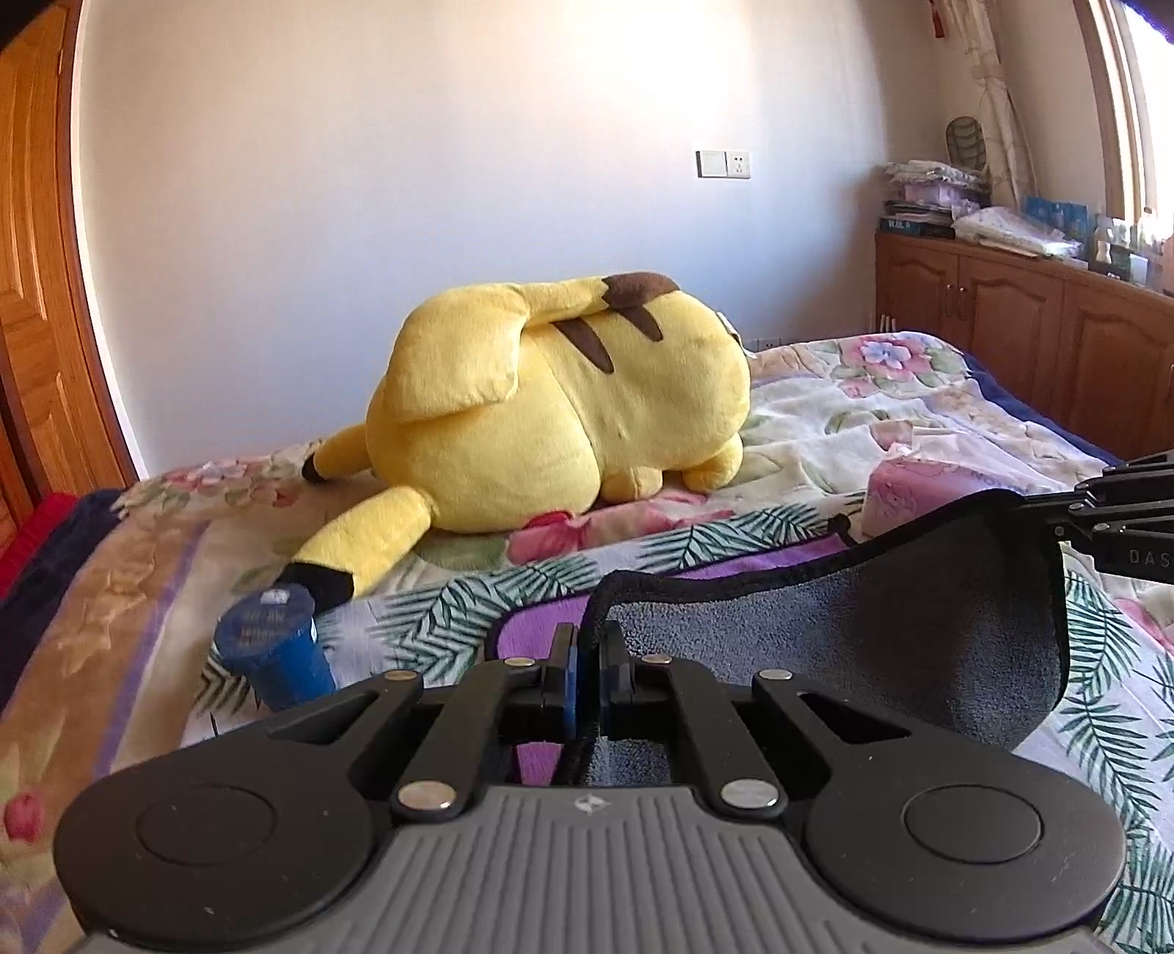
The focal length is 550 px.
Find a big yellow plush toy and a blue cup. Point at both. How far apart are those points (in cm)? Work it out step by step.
Big yellow plush toy: at (558, 418), depth ~ 47.3 cm
Blue cup: at (271, 646), depth ~ 25.4 cm
Gap across the image ~ 21.0 cm
Depth gap = 47.3 - 25.4 = 21.9 cm
Total distance = sqrt(gap across the image**2 + depth gap**2) = sqrt(21.0**2 + 21.9**2) = 30.3 cm
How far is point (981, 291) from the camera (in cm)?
114.3
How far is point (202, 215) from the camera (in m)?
1.028
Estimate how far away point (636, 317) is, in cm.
49.6
